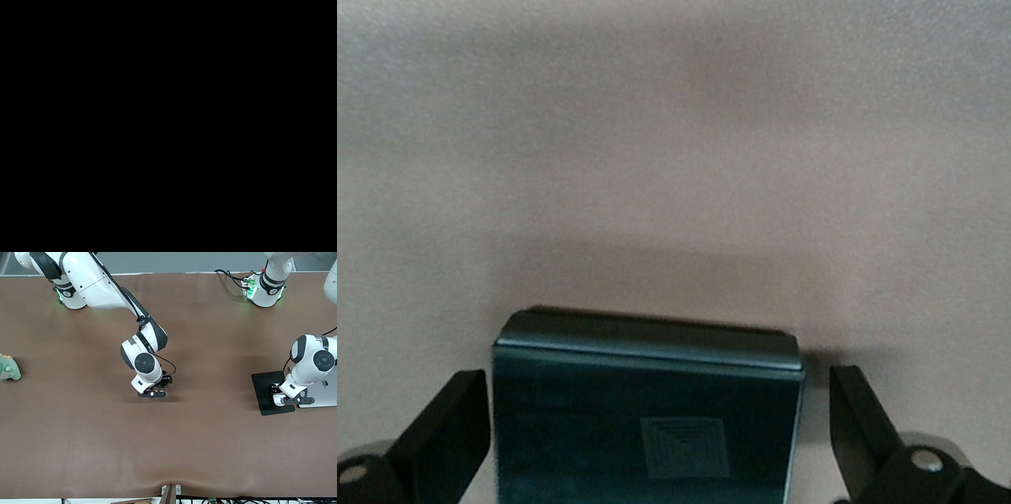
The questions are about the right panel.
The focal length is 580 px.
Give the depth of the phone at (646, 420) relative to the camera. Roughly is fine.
Approximately 0.13 metres
